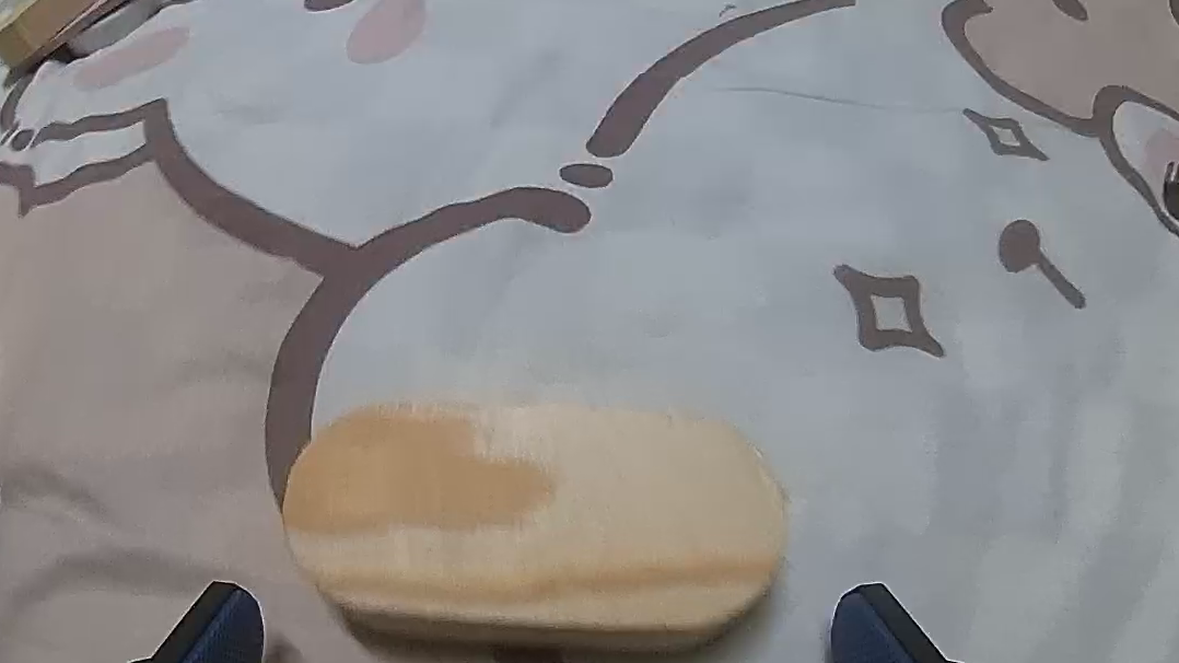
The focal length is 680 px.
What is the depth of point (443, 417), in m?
0.118
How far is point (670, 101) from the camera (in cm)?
18.8
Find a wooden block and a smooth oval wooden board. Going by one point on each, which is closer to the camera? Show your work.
Wooden block: at (31, 31), depth: about 22.0 cm
Smooth oval wooden board: at (535, 524), depth: about 10.9 cm
Depths: 10.9 < 22.0
Closer: smooth oval wooden board
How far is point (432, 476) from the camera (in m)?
0.113
